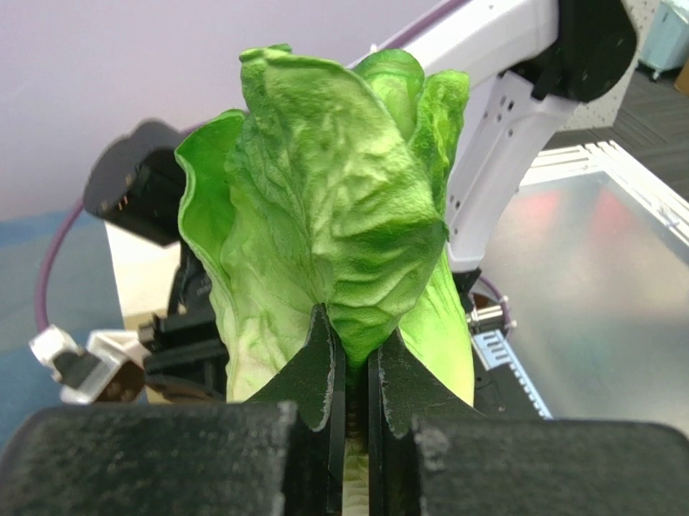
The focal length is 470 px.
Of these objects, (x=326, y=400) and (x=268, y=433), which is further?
(x=326, y=400)

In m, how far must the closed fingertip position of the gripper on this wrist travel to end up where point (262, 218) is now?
0.04

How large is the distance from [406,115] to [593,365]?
575 mm

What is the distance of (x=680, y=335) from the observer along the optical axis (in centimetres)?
60.1

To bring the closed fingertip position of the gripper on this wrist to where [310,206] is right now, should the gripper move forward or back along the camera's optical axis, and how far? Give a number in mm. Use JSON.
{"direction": "back", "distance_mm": 48}

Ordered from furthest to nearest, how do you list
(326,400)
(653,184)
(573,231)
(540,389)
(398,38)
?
(653,184), (573,231), (540,389), (398,38), (326,400)

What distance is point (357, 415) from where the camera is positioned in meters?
0.09

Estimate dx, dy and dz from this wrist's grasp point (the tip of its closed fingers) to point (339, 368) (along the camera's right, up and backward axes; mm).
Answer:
(-6, -2, 54)

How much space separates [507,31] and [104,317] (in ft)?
1.38

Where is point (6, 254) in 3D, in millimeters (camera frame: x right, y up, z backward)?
(-345, 4, -484)

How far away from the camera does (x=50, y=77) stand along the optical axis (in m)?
0.59

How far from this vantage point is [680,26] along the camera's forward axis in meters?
2.63

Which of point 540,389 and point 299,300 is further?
point 540,389

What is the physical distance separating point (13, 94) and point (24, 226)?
187 mm

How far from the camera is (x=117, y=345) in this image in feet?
0.99

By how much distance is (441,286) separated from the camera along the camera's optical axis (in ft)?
0.46

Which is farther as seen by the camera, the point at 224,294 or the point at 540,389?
the point at 540,389

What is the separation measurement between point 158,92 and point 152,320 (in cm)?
47.5

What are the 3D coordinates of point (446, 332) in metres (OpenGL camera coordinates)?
(0.029, -0.021, -0.131)

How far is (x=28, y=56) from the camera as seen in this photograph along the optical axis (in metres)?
0.57

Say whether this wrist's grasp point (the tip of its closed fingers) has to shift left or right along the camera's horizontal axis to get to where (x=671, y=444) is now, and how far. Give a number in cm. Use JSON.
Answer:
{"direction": "right", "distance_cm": 1.8}

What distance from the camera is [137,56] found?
0.61 m

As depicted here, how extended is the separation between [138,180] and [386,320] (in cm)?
21.6

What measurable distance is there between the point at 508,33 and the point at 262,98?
10.69 inches

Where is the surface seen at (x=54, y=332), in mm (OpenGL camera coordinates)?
(-189, -49, -309)

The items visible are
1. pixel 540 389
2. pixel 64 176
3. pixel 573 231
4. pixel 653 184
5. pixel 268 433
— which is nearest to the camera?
pixel 268 433

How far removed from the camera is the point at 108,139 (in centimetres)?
66.6
